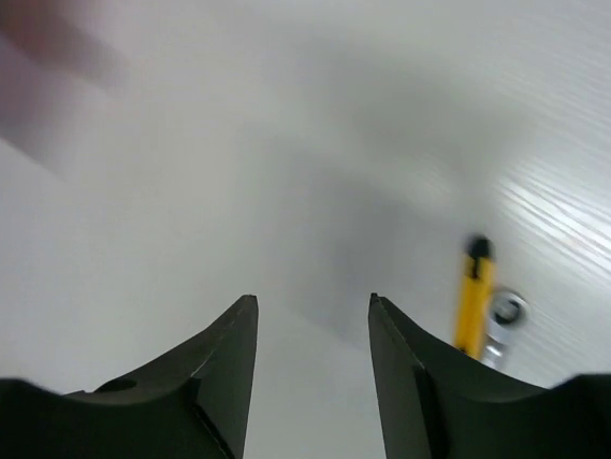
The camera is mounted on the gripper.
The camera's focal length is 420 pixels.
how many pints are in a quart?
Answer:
two pints
From the viewpoint of this shot, is the point at (315,299) under 60 cm away? (Y/N)
Answer:
Y
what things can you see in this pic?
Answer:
there's a yellow stick-like object with a black end, a silver tool with a ring-shaped end, two black gripper fingers and a dark reddish blur in the top left corner.
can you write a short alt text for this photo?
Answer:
a blurry view from a black gripper above a pale surface, with a few slim objects near its right finger.
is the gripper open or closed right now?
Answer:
the gripper is open, with a clear gap between its two black fingers.
